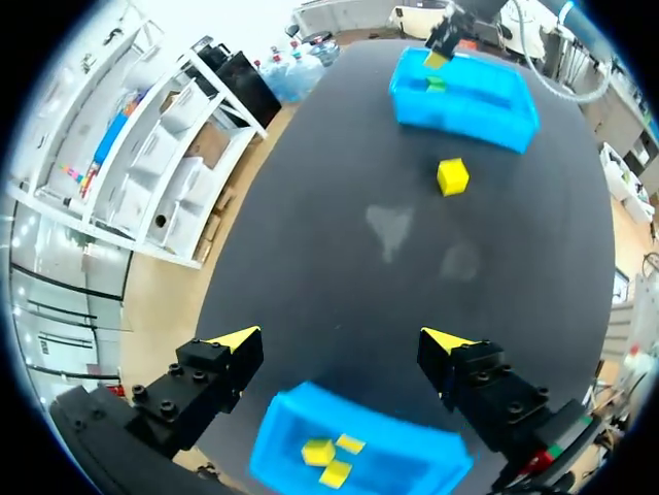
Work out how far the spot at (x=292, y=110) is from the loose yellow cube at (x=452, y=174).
65.1 in

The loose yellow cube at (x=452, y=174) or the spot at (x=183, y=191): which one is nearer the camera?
the loose yellow cube at (x=452, y=174)

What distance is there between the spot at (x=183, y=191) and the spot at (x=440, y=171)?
53.4 in

